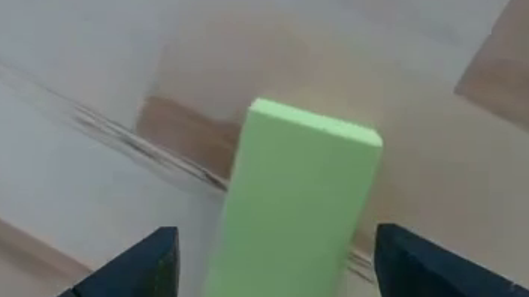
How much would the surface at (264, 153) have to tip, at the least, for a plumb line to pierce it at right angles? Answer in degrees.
4
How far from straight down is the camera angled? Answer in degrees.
17
